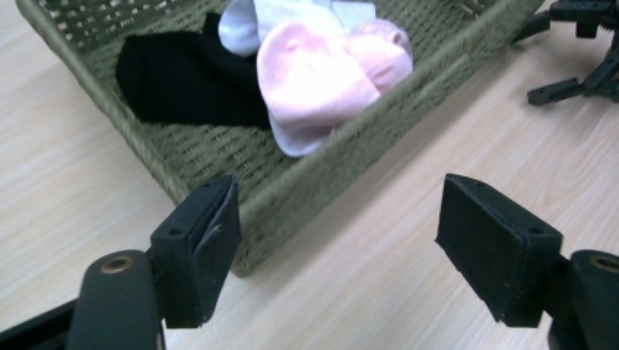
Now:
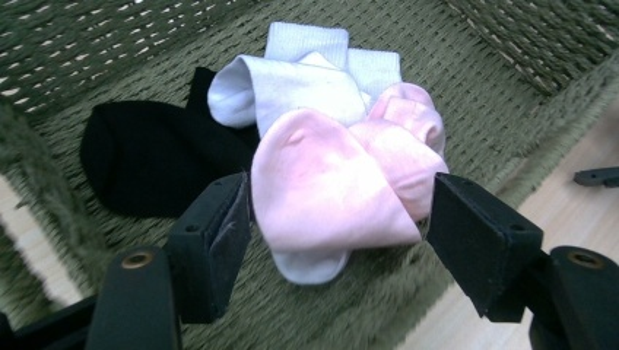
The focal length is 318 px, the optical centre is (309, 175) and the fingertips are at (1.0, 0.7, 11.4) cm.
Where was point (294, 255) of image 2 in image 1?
[293, 135]
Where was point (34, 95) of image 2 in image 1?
[76, 33]
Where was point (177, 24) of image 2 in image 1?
out of view
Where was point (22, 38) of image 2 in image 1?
out of view
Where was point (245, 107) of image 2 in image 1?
[250, 36]
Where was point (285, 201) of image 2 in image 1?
[284, 89]
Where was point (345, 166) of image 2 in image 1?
[330, 66]
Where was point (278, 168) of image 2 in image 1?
[277, 67]
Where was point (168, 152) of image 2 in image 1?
[188, 72]
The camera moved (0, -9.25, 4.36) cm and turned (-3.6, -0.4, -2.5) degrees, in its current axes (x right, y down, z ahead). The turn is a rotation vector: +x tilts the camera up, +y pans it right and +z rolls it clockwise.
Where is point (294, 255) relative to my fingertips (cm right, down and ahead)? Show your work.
Same point in image 1: (293, 135)
Lens distortion: small
Without the rotation = (293, 135) rotated by (3.6, 0.4, 2.5) degrees = (297, 114)
Parallax in y = 114 − 255 = -141 px
Pixels from centre = 114 − 175 = -61 px
Depth = (focal length × move down − pixels from centre × move ahead) ÷ parallax = (318 × (-9.25) − (-61) × 4.36) ÷ (-141) = (-2941.5 − (-265.96)) ÷ (-141) = -2675.54 ÷ (-141) = 19.0 cm
Right of the camera = (x − centre x) × depth ÷ focal length = (294 − 309) × 19.0 ÷ 318 = -0.9 cm
Down from the camera = (y − centre y) × depth ÷ focal length = (255 − 175) × 19.0 ÷ 318 = 4.8 cm
Offset = (right, down, depth) − fingertips = (-0.9, 4.8, 19.0) − (1.0, 0.7, 11.4) = (-1.9, 4.1, 7.6) cm
If I closed now, would that point be between the fingertips? no
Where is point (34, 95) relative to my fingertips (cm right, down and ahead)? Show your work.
Same point in image 1: (76, 33)
Lens distortion: small
Without the rotation = (76, 33) rotated by (3.6, 0.4, 2.5) degrees = (79, -1)
Parallax in y = -1 − 95 = -96 px
Pixels from centre = -1 − 175 = -176 px
Depth = (focal length × move down − pixels from centre × move ahead) ÷ parallax = (318 × (-9.25) − (-176) × 4.36) ÷ (-96) = (-2941.5 − (-767.36)) ÷ (-96) = -2174.14 ÷ (-96) = 22.6 cm
Right of the camera ≈ -19.8 cm
Down from the camera ≈ -5.7 cm
Offset = (right, down, depth) − fingertips = (-19.8, -5.7, 22.6) − (1.0, 0.7, 11.4) = (-20.8, -6.4, 11.2) cm
If I closed now, would that point be between the fingertips? no
